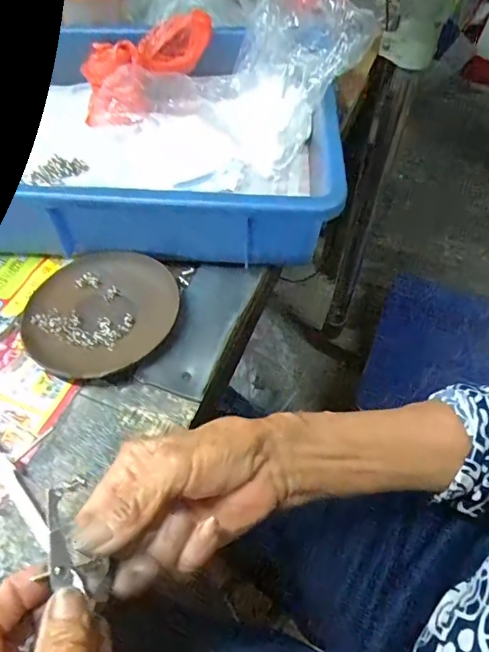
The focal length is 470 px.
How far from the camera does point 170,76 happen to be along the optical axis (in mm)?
504

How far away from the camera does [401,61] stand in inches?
26.60

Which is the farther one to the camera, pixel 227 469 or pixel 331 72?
pixel 331 72

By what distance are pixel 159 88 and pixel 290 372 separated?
770 mm

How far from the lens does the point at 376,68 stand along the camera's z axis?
711mm

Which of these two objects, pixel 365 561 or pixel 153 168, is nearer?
pixel 365 561

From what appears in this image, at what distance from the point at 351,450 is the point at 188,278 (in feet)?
0.659

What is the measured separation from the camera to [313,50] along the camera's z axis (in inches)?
15.37

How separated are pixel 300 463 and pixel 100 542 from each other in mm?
106

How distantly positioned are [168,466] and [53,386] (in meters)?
0.150

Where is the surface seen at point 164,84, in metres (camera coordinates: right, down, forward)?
(-0.086, -0.257, 0.504)

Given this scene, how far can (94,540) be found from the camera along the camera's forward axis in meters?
0.211

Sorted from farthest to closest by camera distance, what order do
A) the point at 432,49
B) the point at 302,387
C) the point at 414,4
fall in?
the point at 302,387 → the point at 432,49 → the point at 414,4

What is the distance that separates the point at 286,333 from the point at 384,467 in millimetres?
958

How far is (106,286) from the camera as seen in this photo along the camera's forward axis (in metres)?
0.378

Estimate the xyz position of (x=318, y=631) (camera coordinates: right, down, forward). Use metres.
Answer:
(0.051, 0.211, 0.325)

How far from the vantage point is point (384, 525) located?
346 millimetres

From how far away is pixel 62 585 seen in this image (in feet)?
0.666

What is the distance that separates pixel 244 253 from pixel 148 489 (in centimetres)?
21.1

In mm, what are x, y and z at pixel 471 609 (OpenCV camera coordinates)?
(127, 158, 263)

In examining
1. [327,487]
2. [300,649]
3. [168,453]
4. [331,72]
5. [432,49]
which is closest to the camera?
[168,453]

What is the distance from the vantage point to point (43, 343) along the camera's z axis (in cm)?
34.0

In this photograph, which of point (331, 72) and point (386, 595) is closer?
point (386, 595)
